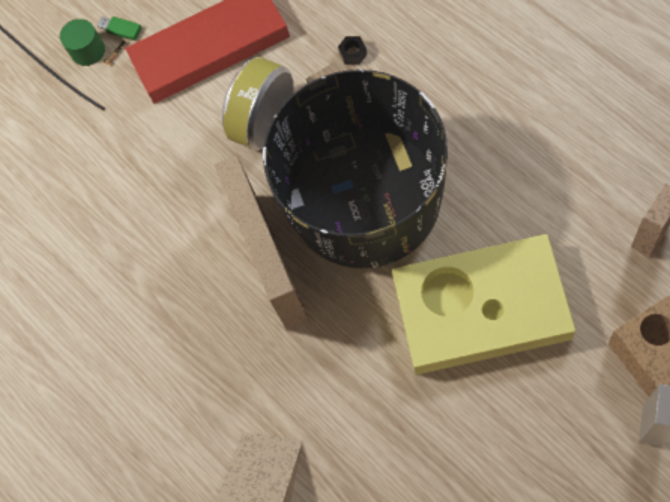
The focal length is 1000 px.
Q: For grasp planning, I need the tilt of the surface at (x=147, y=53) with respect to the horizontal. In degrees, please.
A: 0
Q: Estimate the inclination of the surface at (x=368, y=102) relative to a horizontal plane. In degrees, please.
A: 85
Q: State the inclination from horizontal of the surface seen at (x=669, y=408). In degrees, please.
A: 0
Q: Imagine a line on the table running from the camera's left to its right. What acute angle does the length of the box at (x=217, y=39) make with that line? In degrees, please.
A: 27
